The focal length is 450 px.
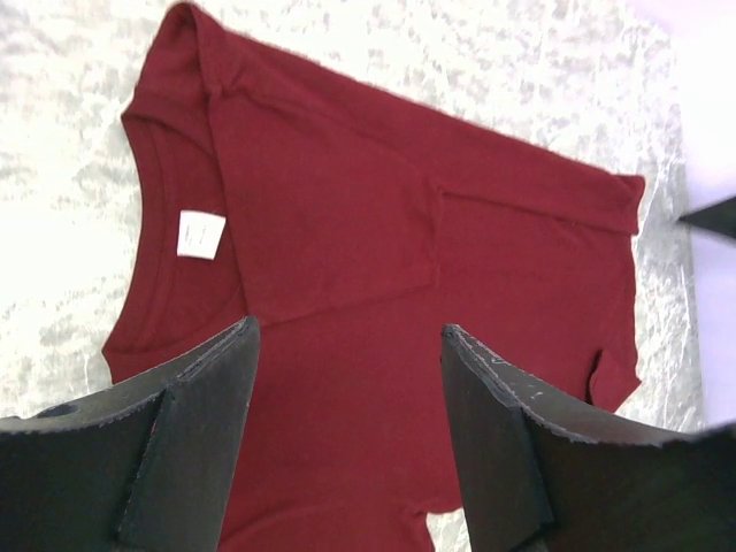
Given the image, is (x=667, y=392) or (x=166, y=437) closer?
(x=166, y=437)

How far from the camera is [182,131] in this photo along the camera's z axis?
1.043 feet

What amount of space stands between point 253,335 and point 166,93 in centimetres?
24.7

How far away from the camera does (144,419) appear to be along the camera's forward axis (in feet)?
0.247

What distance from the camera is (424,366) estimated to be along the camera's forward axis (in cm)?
42.1

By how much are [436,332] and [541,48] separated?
39.1 cm

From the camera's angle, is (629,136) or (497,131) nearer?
(497,131)

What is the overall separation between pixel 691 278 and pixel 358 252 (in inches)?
24.87

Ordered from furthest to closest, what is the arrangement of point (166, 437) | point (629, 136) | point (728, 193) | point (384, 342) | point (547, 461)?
point (728, 193)
point (629, 136)
point (384, 342)
point (166, 437)
point (547, 461)

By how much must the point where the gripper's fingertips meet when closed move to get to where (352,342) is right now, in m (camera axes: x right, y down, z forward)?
(-0.006, 0.036, 0.233)

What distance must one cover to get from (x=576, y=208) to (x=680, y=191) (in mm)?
306

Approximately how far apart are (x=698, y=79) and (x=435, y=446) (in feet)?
2.525

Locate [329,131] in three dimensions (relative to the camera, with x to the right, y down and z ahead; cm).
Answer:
(-3.1, -12.5, 38.0)

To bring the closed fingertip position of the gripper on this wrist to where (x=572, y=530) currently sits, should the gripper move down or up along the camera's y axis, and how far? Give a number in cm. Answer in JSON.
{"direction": "down", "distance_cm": 1.7}

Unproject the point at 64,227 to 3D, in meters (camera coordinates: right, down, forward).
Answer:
(-0.191, -0.033, 0.282)

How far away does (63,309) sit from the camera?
0.279 meters

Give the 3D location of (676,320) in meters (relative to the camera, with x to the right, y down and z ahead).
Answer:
(0.479, 0.064, 0.687)

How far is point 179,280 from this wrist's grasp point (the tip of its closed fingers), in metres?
0.206

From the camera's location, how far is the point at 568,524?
0.061 metres

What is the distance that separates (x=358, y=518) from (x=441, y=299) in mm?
206

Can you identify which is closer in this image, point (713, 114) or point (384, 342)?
point (384, 342)

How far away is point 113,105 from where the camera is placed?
30.2cm

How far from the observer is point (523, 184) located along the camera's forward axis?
50.7cm

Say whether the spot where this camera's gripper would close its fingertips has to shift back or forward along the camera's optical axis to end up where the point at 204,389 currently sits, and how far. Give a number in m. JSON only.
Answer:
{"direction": "back", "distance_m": 0.048}

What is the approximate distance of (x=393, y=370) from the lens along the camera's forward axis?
40.3 centimetres

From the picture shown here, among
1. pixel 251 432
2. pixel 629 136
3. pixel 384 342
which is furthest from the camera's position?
pixel 629 136

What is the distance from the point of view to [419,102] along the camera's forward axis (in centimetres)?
43.4
